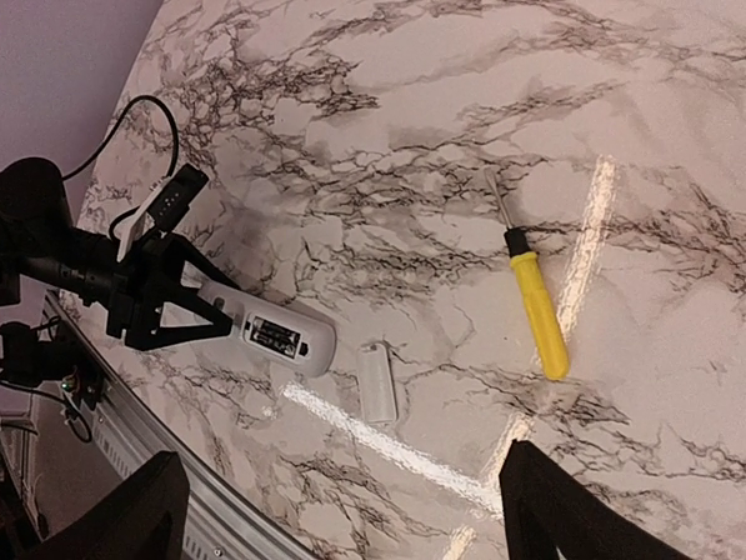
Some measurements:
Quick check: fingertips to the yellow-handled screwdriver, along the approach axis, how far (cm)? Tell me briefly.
About 13.1 centimetres, forward only.
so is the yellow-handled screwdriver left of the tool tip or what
No.
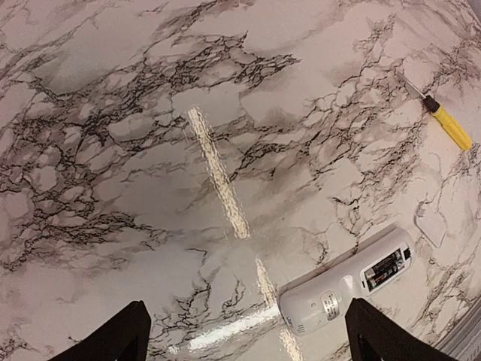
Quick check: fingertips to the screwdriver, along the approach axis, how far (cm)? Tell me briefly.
About 18.2 centimetres, forward only.
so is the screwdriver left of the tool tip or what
No.
